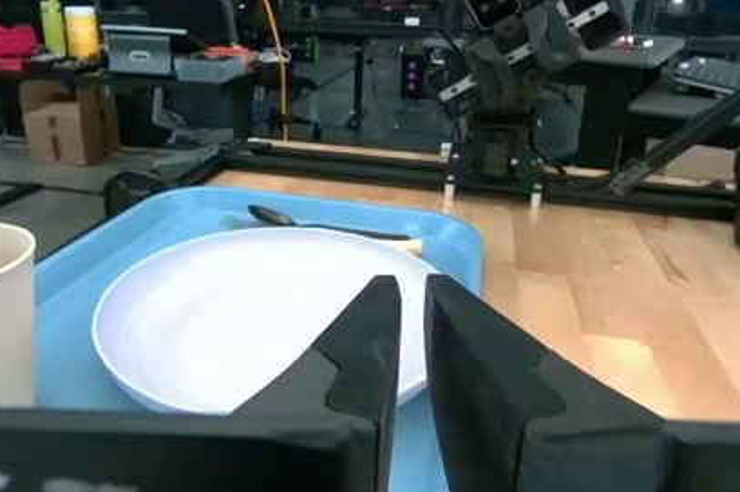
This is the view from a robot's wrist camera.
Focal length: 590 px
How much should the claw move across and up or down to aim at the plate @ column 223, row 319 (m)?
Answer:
Left by 0.111 m, down by 0.183 m
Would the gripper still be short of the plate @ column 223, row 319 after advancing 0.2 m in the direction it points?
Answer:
Yes
